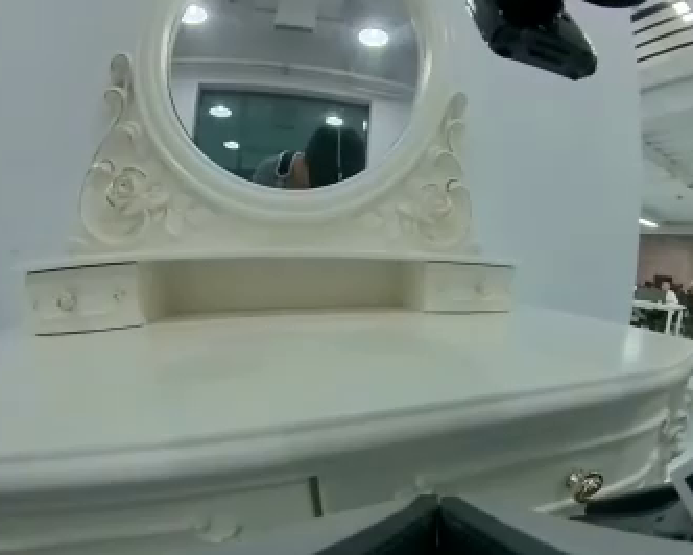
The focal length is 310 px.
What's the depth to point <184, 224>? -> 488 millimeters
How far are point <184, 493> and point <184, 224> from each other? -> 432 millimeters
what is distance of point <414, 457> to the camera -> 150 millimeters
